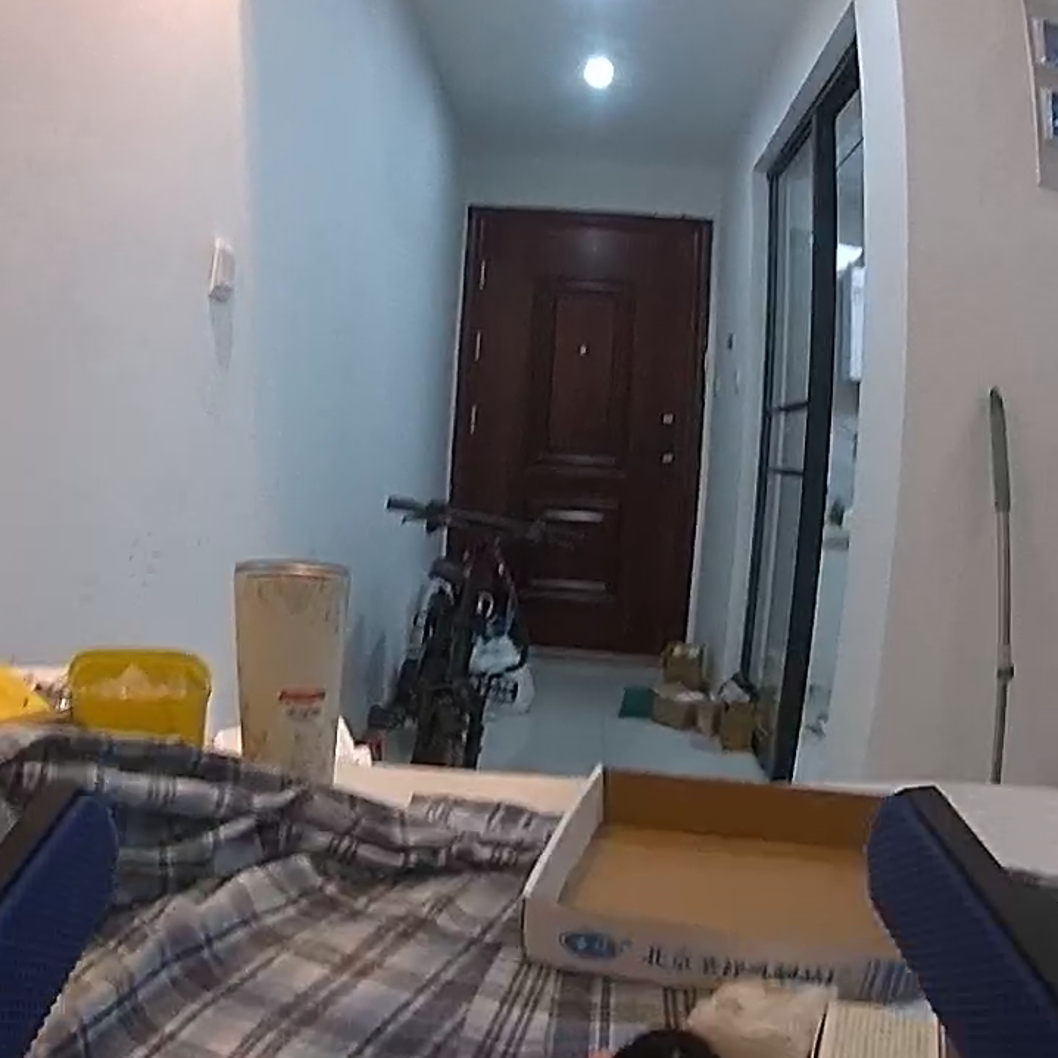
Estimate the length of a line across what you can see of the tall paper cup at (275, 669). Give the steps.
Physical size ≈ 7.4 cm
Edge pixels: (236, 667), (342, 673)
Size in the image = √((342 - 236)² + (673 - 667)²) = 106 px
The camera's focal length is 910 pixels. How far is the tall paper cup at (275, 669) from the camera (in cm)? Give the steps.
Distance from the camera = focal length × physical size / size in the image = 910 × 7.4 / 106 = 63.5 cm
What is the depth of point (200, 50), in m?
1.25
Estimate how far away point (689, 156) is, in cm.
400.4
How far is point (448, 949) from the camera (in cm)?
43.2
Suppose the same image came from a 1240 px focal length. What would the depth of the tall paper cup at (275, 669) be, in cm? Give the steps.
Distance from the camera = focal length × physical size / size in the image = 1240 × 7.4 / 106 = 86.6 cm
